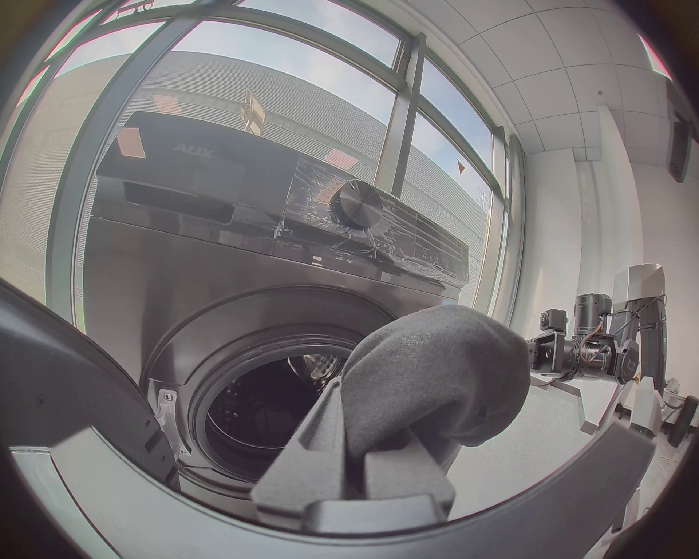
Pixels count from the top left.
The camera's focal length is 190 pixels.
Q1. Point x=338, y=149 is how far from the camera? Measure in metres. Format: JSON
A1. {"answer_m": 0.834}

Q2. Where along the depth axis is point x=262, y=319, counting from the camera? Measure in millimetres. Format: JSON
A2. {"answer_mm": 192}

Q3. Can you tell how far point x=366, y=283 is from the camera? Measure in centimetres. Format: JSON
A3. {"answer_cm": 23.9}

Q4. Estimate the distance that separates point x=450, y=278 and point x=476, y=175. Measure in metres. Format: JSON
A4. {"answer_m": 1.861}

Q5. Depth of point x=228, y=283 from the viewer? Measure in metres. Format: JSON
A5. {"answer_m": 0.166}

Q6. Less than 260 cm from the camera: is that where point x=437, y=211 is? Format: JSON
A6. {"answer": true}

